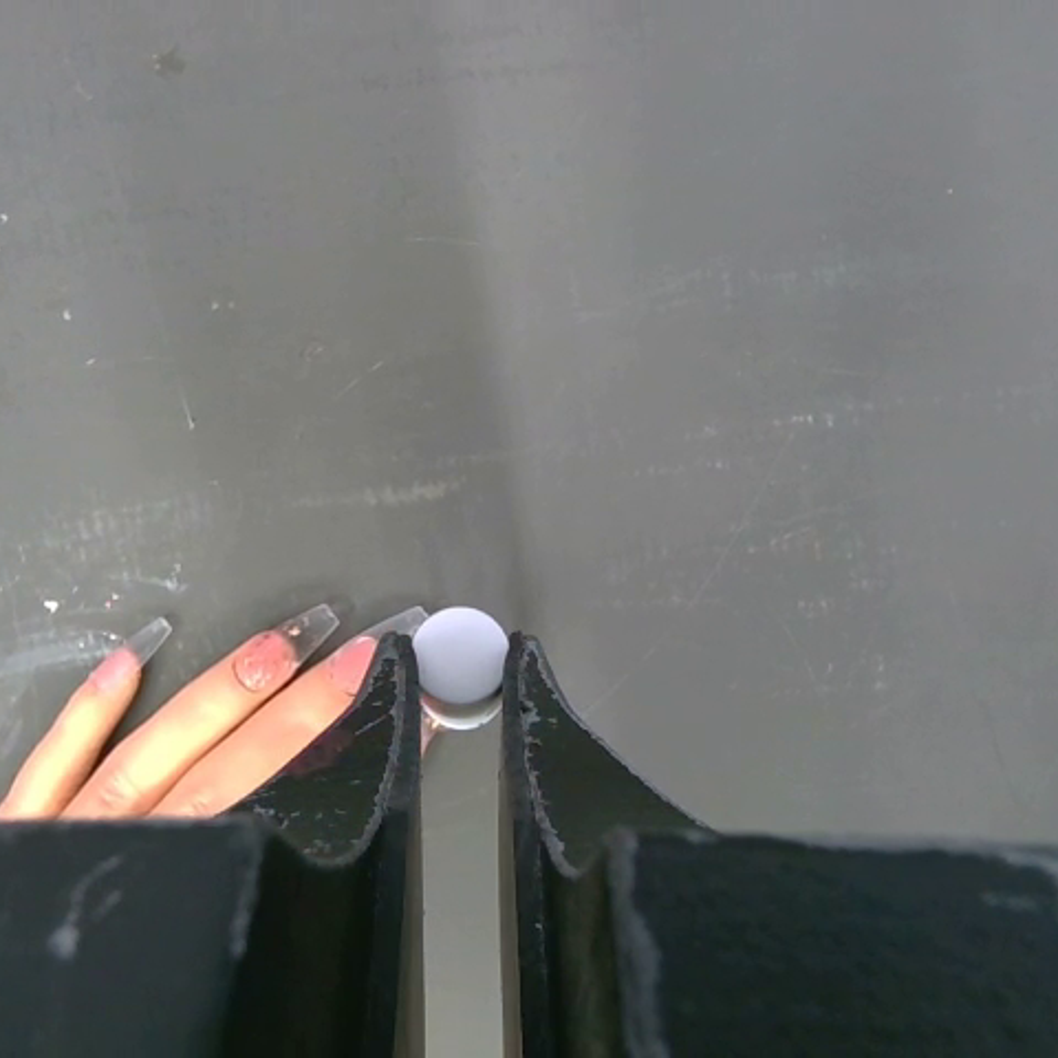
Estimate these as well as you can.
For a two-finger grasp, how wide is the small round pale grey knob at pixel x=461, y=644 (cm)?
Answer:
1.3cm
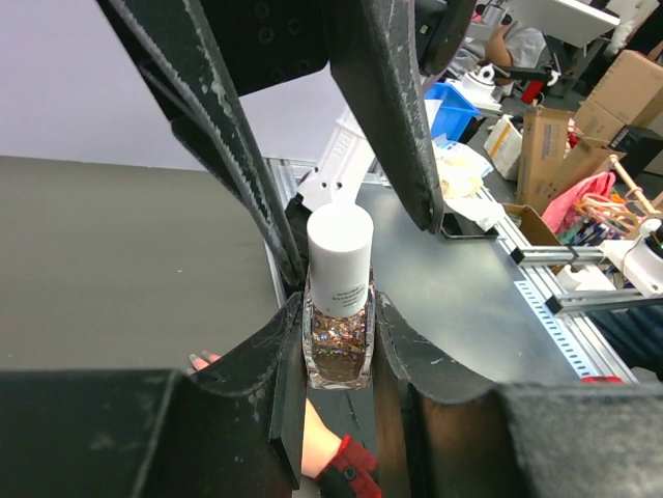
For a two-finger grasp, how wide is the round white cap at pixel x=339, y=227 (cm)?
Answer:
1.4cm
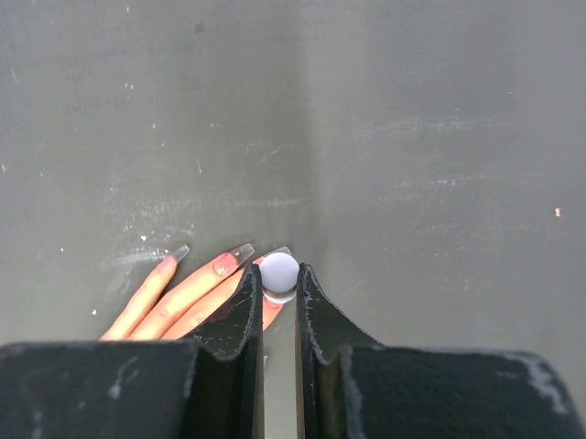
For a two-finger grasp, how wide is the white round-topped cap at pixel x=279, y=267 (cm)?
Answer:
1.4cm
